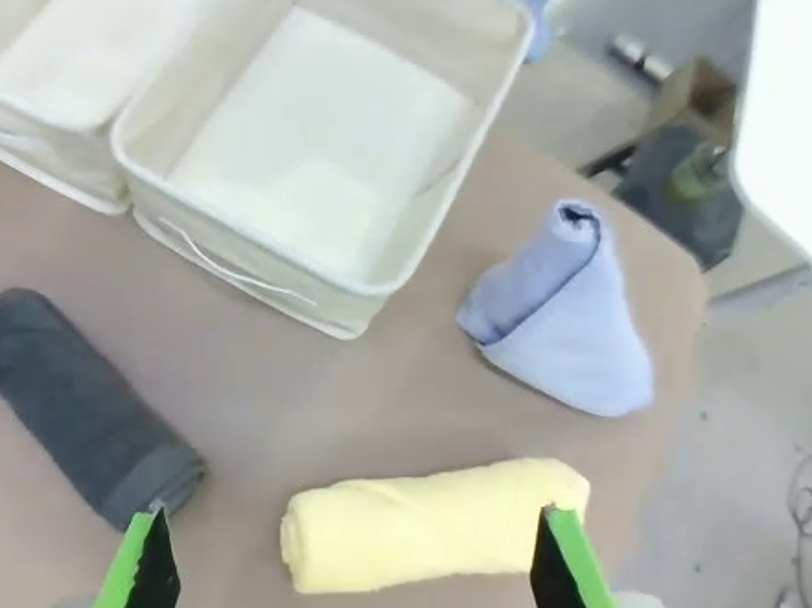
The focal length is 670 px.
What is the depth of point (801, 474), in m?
1.706
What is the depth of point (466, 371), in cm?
56.8
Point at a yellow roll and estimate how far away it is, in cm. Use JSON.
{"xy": [352, 533], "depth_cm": 45.0}
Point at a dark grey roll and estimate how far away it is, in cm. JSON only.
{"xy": [127, 463], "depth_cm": 43.1}
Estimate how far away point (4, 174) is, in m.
0.523
